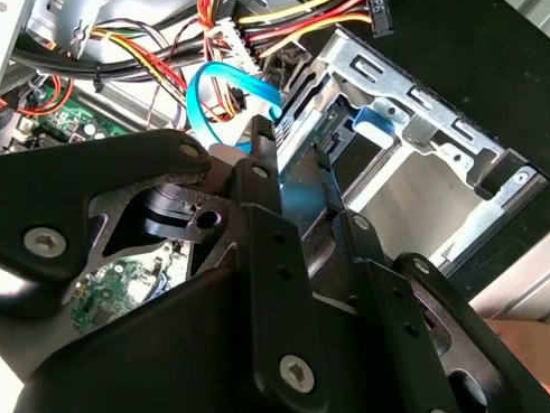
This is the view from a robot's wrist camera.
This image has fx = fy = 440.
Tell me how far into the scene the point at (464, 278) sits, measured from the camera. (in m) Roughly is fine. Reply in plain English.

From the lens, the point at (464, 278) is about 0.20 metres away.

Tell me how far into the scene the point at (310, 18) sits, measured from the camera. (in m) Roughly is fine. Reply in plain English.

From the lens, the point at (310, 18) is about 0.14 metres away.

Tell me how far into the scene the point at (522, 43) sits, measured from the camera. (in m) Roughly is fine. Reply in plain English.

From the lens, the point at (522, 43) is about 0.15 metres away.

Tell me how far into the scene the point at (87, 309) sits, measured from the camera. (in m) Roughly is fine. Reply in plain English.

From the lens, the point at (87, 309) is about 0.41 metres away.

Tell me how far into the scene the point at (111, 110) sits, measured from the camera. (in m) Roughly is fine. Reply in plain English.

From the lens, the point at (111, 110) is about 0.32 metres away.

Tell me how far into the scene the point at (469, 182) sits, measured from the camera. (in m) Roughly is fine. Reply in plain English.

From the lens, the point at (469, 182) is about 0.19 metres away.

